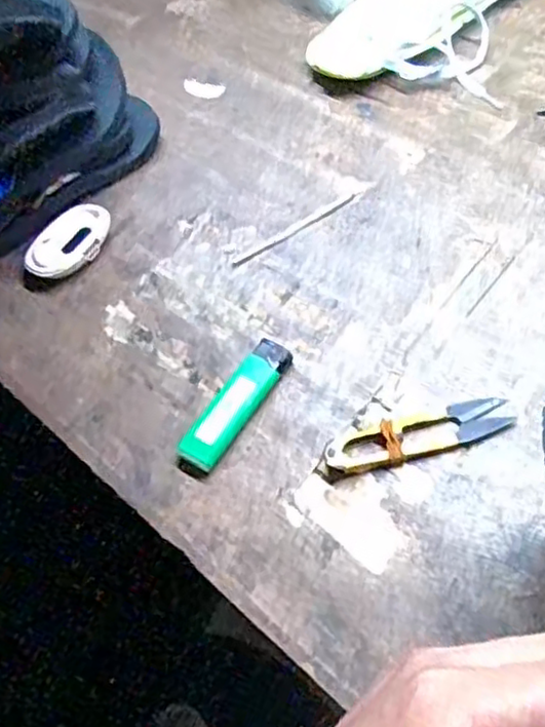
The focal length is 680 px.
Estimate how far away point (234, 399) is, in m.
0.380
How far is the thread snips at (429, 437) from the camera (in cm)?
36.4
